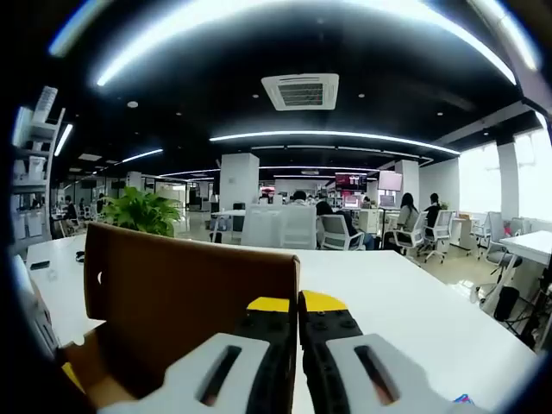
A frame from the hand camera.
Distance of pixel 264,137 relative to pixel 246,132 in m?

Around 0.49 m

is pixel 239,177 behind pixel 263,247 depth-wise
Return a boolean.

True

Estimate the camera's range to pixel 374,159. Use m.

Around 4.91 m

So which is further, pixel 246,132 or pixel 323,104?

Pixel 246,132

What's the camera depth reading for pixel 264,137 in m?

Around 3.95 m

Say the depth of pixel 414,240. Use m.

Around 2.26 m

